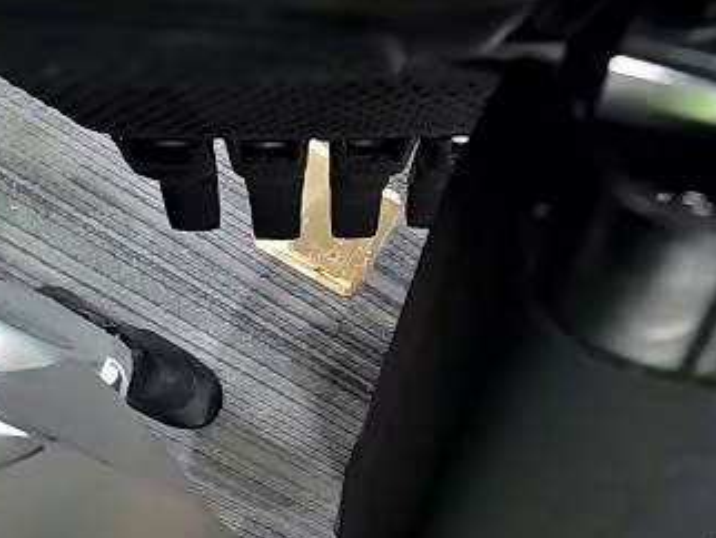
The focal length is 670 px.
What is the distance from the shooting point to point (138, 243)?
0.62 metres

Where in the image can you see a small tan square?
[325, 243]

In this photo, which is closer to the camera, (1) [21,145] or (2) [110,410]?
(2) [110,410]

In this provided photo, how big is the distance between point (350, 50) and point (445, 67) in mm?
10

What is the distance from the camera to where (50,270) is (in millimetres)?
601

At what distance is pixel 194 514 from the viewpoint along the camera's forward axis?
139 millimetres

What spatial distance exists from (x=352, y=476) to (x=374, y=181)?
0.09 meters

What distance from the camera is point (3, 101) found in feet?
1.94

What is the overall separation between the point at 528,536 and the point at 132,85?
60 mm

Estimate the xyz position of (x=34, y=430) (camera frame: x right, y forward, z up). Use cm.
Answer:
(-9.2, 18.6, -4.6)

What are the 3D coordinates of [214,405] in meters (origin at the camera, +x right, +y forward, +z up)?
(-0.137, 0.630, -0.131)

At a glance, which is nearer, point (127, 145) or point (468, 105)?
point (468, 105)

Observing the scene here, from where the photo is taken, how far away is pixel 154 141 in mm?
113

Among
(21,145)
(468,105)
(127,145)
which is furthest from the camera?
(21,145)

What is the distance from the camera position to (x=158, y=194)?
629 mm

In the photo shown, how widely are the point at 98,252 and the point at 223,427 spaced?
0.20 m

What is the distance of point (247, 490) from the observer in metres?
0.65

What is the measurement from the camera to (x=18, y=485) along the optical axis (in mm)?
123
